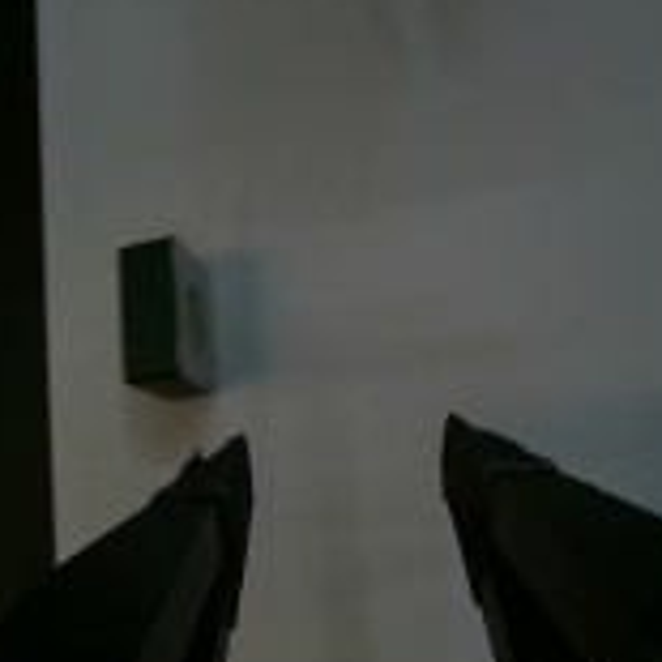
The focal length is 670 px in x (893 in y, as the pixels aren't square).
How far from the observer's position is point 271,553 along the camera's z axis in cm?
24.1

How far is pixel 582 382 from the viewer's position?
233 millimetres

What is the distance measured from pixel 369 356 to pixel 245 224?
63 mm

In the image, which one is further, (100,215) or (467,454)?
(100,215)

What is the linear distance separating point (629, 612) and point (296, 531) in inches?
6.88

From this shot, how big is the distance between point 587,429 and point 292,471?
0.343 feet

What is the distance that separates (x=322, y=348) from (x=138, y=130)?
0.105 meters

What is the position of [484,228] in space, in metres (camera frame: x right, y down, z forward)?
(0.056, -0.028, 0.247)

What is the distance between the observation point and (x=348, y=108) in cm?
26.3

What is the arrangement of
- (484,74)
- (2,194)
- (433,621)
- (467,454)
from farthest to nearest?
1. (2,194)
2. (484,74)
3. (433,621)
4. (467,454)

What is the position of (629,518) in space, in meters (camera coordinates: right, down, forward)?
(0.043, 0.020, 0.095)

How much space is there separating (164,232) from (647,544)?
0.216m

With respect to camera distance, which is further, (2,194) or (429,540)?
(2,194)

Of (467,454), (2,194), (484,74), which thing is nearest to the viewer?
(467,454)

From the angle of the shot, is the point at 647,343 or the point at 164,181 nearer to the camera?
the point at 647,343

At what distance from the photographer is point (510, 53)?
0.256 m

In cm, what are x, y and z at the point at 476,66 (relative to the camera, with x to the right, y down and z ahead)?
(5.5, -7.5, 25.8)

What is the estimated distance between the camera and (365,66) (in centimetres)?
26.5

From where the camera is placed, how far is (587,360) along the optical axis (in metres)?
0.234

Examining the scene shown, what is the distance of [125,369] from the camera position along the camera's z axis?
0.224m

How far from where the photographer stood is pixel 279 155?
265 mm

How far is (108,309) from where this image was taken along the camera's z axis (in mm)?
267
